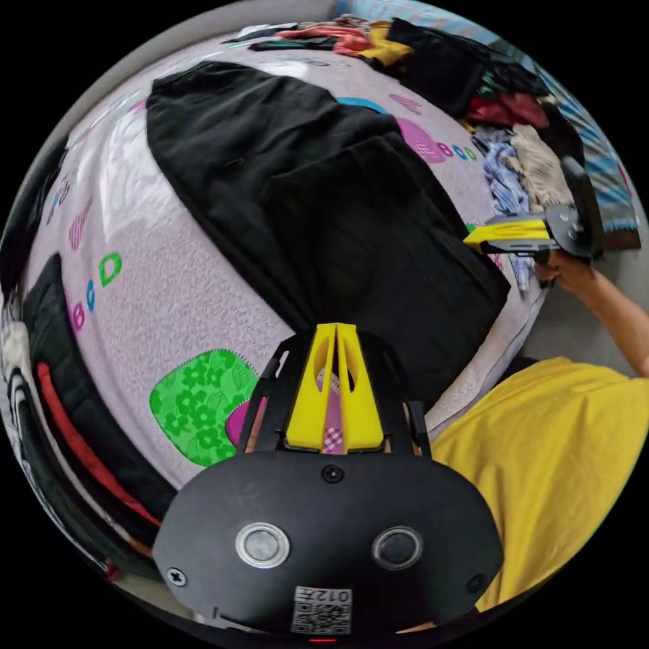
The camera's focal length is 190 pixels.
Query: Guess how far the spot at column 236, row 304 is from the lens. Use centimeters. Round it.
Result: About 19 cm.
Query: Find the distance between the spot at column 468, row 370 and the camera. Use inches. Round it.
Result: Maybe 10 in.
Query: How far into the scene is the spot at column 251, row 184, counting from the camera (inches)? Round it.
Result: About 7 in.
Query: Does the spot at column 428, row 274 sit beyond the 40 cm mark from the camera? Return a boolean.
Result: False
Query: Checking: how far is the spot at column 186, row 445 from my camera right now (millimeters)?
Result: Roughly 167 mm.
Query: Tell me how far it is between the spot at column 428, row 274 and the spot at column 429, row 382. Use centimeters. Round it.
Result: Roughly 13 cm in a straight line.
